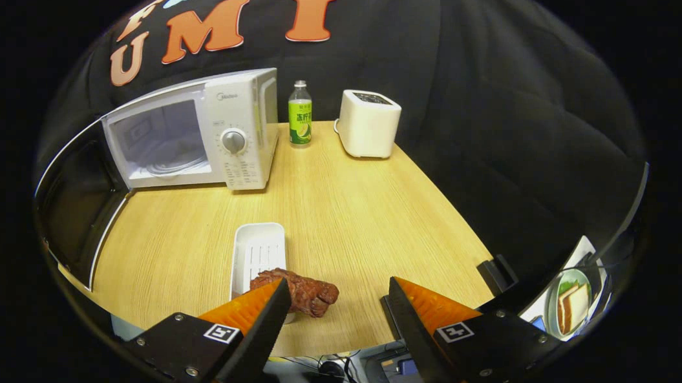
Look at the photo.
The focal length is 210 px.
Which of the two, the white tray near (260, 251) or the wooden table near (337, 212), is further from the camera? The wooden table is the farther one.
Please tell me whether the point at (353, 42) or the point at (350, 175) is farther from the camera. That would be the point at (353, 42).
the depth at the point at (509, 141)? Somewhere near 0.473 metres.
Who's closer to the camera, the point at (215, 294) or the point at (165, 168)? The point at (215, 294) is the nearer one.
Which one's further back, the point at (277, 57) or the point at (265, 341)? the point at (277, 57)
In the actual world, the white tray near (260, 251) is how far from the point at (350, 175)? They're about 0.248 metres apart.
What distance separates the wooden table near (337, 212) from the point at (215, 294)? approx 0.228 metres
